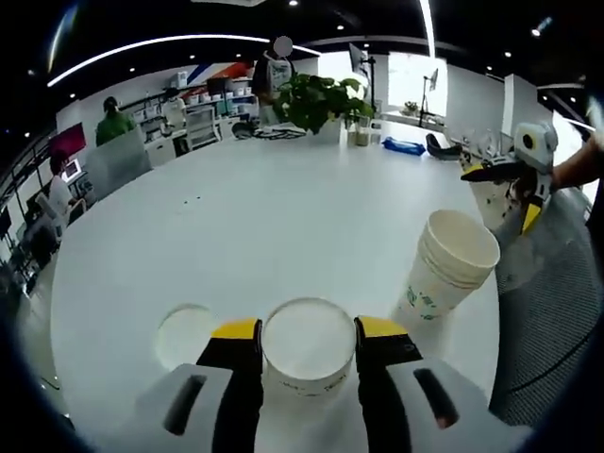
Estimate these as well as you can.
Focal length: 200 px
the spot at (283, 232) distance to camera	301 mm
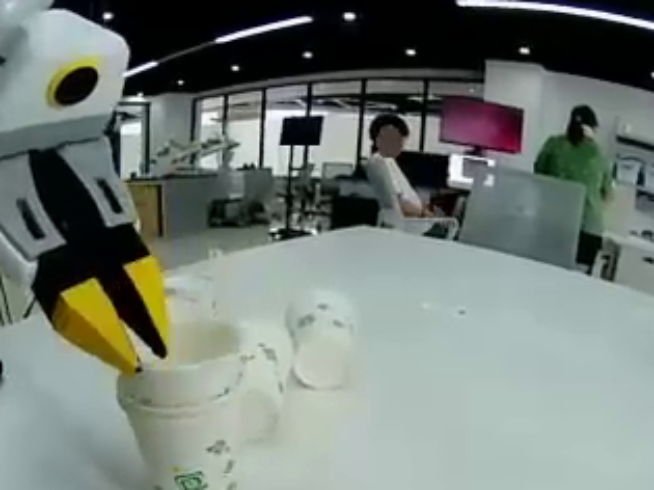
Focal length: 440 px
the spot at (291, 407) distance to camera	371 mm
